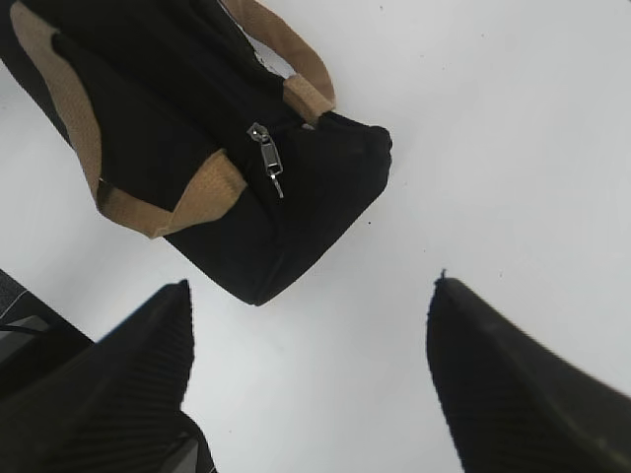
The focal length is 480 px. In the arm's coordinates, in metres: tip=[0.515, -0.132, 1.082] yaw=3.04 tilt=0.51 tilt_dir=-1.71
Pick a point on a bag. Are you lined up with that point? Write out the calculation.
Bag: pixel (169, 109)
Going straight down, the gripper lands at: (299, 277)
Offset right in the image ~ -0.073 m
Offset up in the image ~ 0.098 m
Image right, in the arm's axes = (cos(yaw), sin(yaw)) = (cos(3.04), sin(3.04)) = (-0.995, 0.101)
Image up, in the arm's axes = (-sin(yaw), cos(yaw)) = (-0.101, -0.995)
Move = offset right * image right + offset up * image up = -0.073 * (-0.995, 0.101) + 0.098 * (-0.101, -0.995) = (0.063, -0.105) m
Goal = tip + move = (0.515, -0.132) + (0.063, -0.105) = (0.578, -0.237) m
Length of the move = sqrt(0.063**2 + (-0.105)**2) = 0.122 m
Lined up (within 0.02 m)? 0.122 >= 0.02, so no
